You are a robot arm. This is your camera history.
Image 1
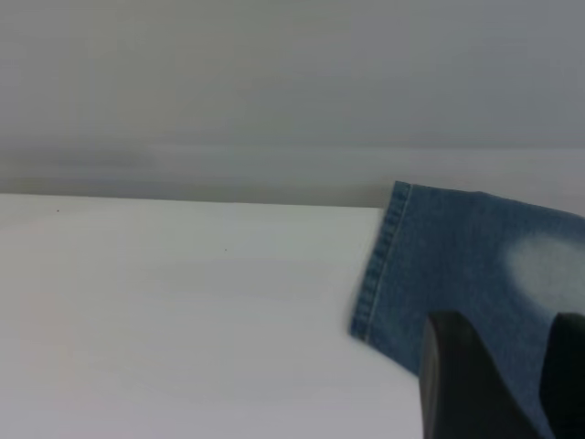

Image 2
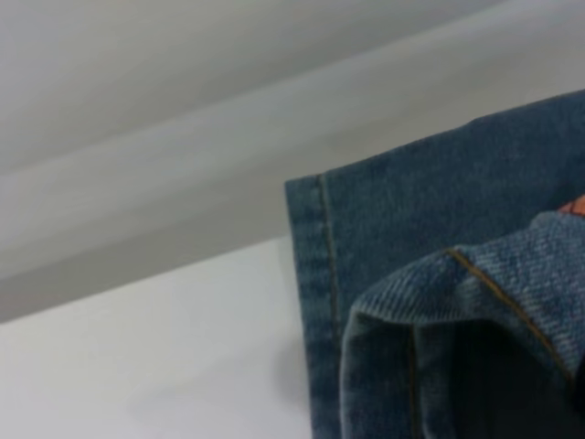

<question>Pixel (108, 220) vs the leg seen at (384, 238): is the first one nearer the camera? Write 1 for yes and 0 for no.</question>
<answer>0</answer>
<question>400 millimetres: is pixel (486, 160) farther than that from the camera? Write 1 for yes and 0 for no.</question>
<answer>0</answer>
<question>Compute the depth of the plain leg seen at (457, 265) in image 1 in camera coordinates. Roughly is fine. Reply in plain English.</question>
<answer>537 millimetres from the camera.</answer>
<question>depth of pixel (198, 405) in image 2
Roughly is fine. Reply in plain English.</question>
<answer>Somewhere near 237 millimetres.</answer>
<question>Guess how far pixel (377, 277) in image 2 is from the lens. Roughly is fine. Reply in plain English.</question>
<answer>I'd estimate 230 millimetres.</answer>
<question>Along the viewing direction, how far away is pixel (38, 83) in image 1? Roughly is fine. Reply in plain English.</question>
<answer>Maybe 527 millimetres.</answer>
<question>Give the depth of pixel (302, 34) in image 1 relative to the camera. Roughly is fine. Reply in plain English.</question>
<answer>About 482 millimetres from the camera.</answer>
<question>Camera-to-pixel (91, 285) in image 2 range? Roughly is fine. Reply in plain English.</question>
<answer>Close to 263 millimetres.</answer>
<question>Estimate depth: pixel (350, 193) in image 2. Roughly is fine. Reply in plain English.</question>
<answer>I'd say 243 millimetres.</answer>
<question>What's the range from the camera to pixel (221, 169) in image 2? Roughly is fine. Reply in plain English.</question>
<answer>289 millimetres or so.</answer>
